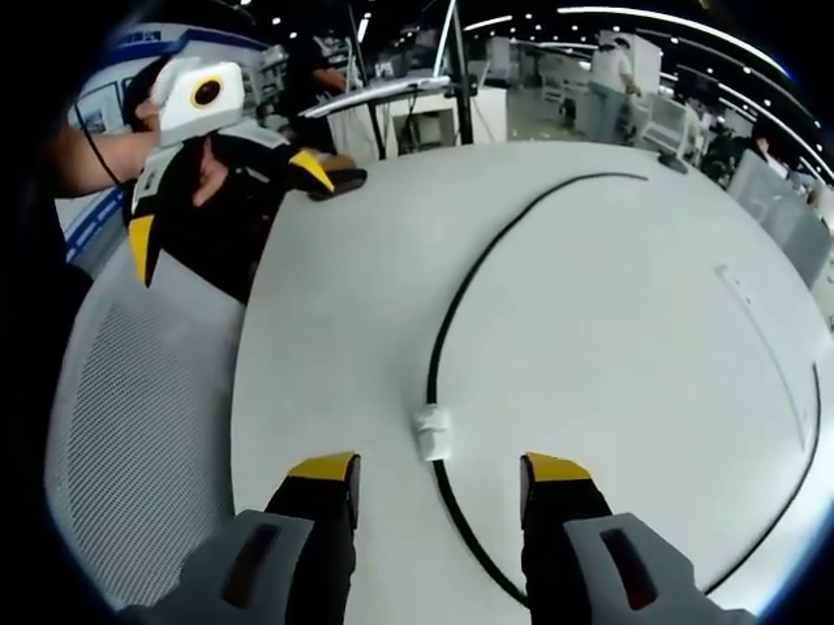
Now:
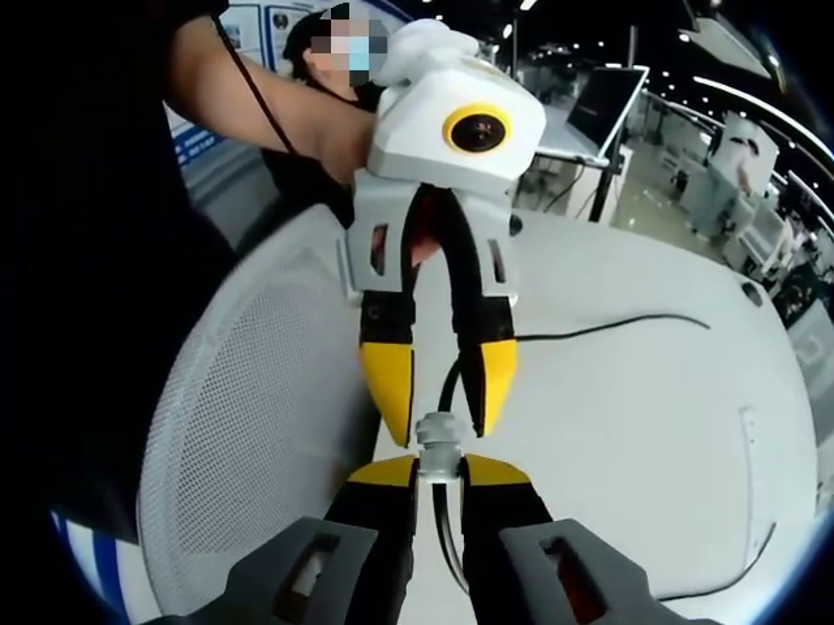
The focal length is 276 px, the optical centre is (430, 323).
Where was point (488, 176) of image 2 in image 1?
moved
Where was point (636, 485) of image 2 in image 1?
[622, 418]
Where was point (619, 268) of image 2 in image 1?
[497, 173]
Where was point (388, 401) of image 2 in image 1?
moved
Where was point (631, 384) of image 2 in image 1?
[552, 283]
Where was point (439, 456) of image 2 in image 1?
moved
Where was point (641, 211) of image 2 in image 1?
hidden
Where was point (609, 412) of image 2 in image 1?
[529, 329]
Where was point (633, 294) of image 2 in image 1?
[522, 190]
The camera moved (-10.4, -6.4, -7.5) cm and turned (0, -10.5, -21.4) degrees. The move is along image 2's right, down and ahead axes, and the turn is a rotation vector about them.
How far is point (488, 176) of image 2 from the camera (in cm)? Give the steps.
Match in image 1: it moved, so can't triangulate
Depth by eye ≈ 11.7 cm
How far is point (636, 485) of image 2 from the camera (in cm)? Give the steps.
Match in image 1: (622, 418)
Lens distortion: too large to triangulate
Depth by eye ≈ 19.9 cm
